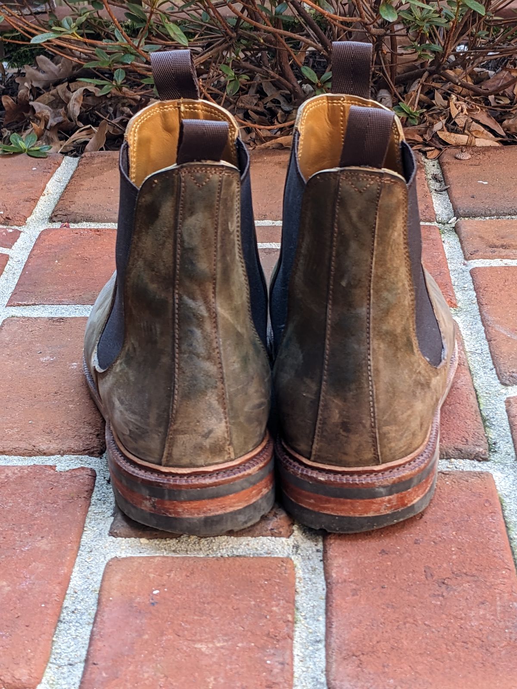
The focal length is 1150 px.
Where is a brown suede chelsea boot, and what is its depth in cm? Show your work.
Location: (356, 318)
Opposite edges: (349, 46), (362, 529)
Apparent size = sqrt((362 - 349)**2 + (529 - 46)**2) = 483 px
Physical size ~ 24.1 cm
Distance from the camera = focal length * physical size / apparent size = 1150 * 24.1 / 483 = 57.4 cm
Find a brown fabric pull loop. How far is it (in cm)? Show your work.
Location: (367, 137)
Opposite edges: (356, 165), (377, 108)
Apparent size = sqrt((377 - 356)**2 + (165 - 108)**2) = 61 px
Physical size ~ 2.7 cm
Distance from the camera = focal length * physical size / apparent size = 1150 * 2.7 / 61 = 50.9 cm
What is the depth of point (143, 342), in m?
0.566
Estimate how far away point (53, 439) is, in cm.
66.5
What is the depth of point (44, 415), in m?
0.685
